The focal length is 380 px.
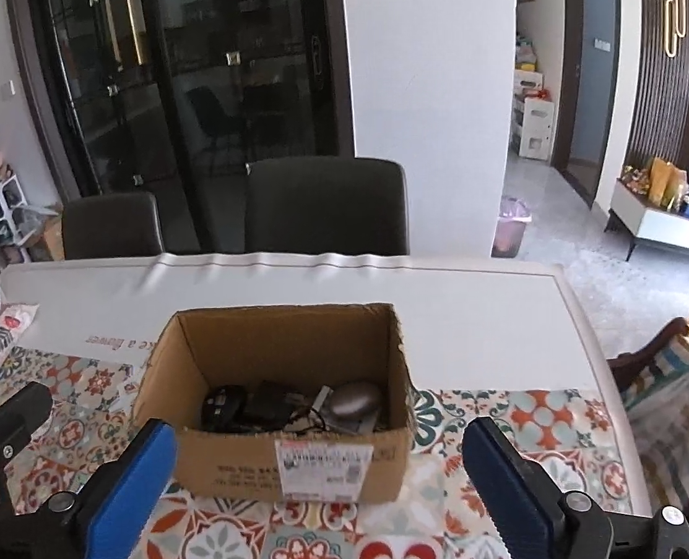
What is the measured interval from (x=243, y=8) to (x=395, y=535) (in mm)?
1663

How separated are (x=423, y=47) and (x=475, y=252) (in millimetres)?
912

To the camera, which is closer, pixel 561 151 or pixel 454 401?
pixel 454 401

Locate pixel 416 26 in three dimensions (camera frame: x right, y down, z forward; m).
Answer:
(0.263, -0.893, 1.112)

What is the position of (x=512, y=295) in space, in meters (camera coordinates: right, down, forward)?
(0.288, 0.023, 0.608)

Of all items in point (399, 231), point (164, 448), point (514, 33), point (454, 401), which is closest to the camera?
point (164, 448)

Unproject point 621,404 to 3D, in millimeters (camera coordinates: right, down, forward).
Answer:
(392, 161, 410)

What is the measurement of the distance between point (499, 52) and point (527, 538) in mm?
1482

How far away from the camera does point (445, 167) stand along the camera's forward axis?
4.711 ft

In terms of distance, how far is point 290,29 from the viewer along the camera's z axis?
1.250m

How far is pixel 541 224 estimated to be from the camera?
7.507 feet

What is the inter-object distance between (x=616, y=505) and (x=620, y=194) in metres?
2.372

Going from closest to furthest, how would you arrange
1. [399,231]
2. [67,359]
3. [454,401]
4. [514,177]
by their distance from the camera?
[454,401], [67,359], [399,231], [514,177]

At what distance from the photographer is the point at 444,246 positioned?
5.432 feet

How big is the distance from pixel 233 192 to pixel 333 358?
4.888 feet

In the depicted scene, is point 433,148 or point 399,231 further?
point 433,148

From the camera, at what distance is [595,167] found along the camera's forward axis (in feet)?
9.670

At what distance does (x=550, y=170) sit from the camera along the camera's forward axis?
10.183 ft

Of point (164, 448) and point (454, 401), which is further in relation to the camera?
point (454, 401)

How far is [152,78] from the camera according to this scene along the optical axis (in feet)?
4.590

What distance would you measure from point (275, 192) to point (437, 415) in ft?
2.061

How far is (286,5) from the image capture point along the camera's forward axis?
3.901 feet

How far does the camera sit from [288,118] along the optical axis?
1485 mm
